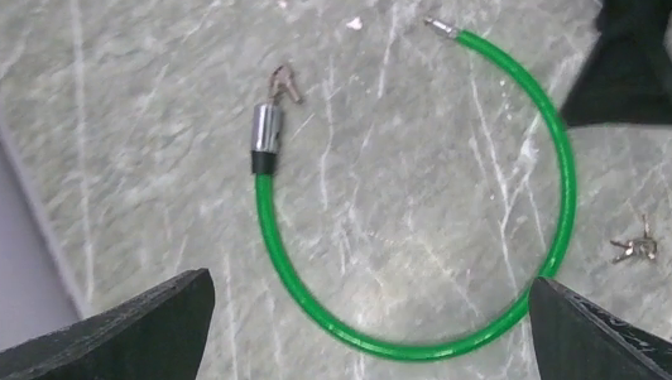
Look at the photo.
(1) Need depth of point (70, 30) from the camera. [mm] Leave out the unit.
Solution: 543
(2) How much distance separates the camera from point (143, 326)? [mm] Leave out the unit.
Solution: 111
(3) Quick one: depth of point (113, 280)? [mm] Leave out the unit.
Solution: 492
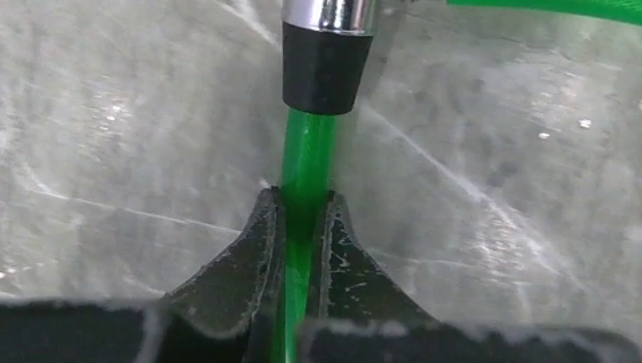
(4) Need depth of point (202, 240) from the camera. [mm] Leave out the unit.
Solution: 161
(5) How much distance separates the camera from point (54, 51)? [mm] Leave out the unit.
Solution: 148
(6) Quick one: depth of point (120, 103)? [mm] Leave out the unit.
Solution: 151
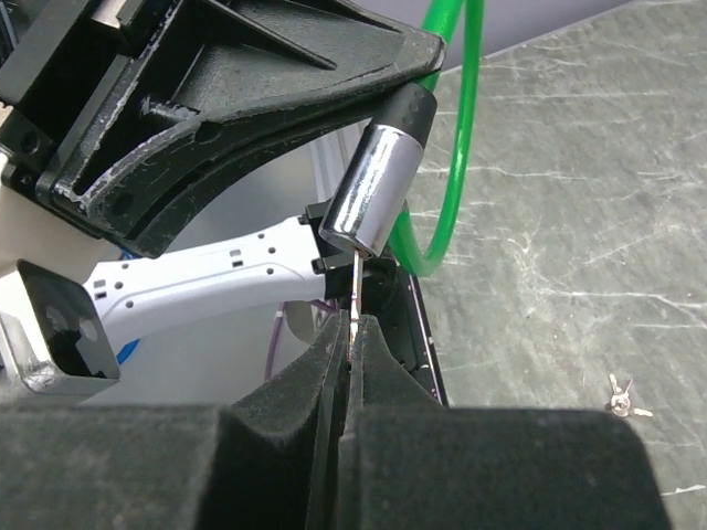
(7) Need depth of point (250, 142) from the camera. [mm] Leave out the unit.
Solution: 165
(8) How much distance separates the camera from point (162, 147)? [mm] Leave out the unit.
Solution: 140
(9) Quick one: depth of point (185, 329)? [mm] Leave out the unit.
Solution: 603
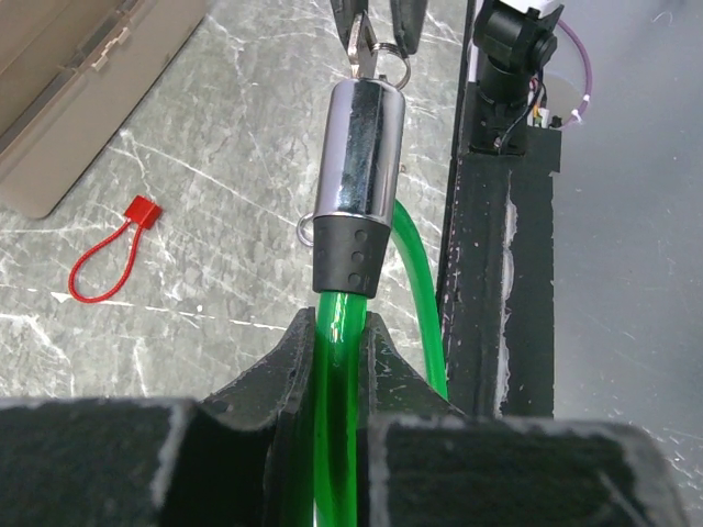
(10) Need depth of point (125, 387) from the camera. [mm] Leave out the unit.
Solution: 499
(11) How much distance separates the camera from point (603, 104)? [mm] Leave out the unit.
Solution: 614
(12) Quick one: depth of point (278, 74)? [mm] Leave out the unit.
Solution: 670
